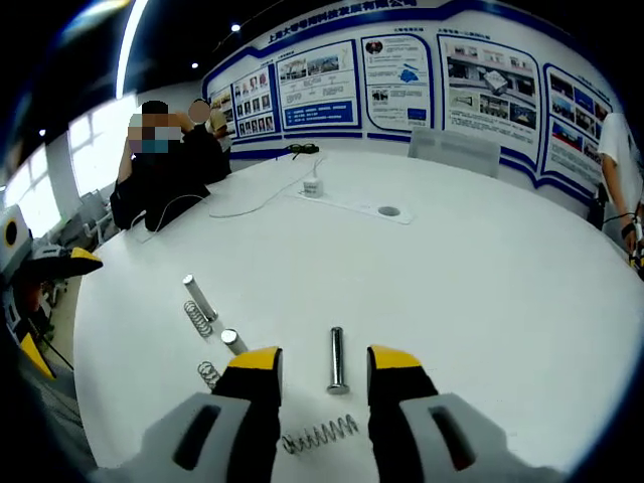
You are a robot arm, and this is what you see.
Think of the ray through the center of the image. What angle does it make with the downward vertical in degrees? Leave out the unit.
57
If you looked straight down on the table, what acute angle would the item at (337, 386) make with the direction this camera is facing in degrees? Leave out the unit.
1
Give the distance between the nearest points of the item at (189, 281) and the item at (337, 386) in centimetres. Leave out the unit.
12.1
